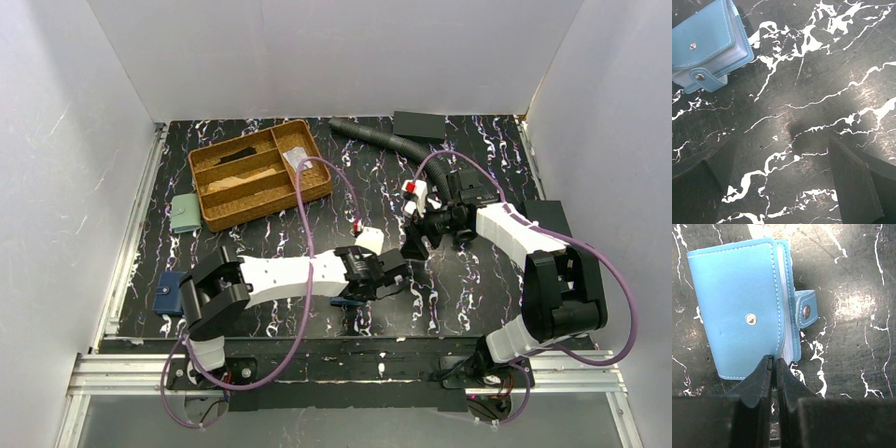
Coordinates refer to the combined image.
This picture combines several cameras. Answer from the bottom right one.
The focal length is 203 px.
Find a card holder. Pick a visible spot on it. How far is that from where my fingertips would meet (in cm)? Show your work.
Where the fingertips would meet: pixel (773, 362), depth ≈ 14.9 cm
Card holder: pixel (744, 308), depth ≈ 14.3 cm
Forward = object depth - fingertip depth = 14.3 - 14.9 = -0.6 cm
Right of the fingertips ≈ -2.1 cm
Down from the fingertips ≈ -3.9 cm
Straight-line distance = √(forward² + right² + down²) = √((-0.6)² + (-2.1)² + (-3.9)²) = 4.5 cm
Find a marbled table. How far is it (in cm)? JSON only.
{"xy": [886, 340], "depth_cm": 18.0}
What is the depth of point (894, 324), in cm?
17.5
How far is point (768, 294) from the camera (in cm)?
13.4
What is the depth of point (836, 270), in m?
0.162
